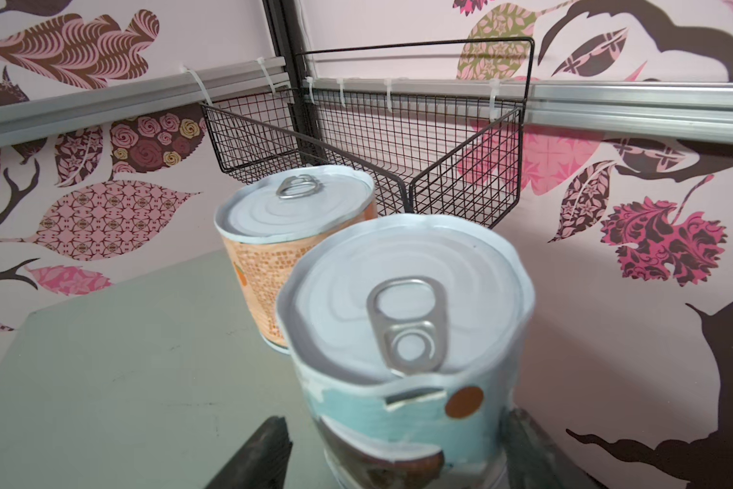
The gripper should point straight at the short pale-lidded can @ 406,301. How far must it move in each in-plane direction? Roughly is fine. right: 0 centimetres, then up: 3 centimetres
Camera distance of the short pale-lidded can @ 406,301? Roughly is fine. 9 centimetres
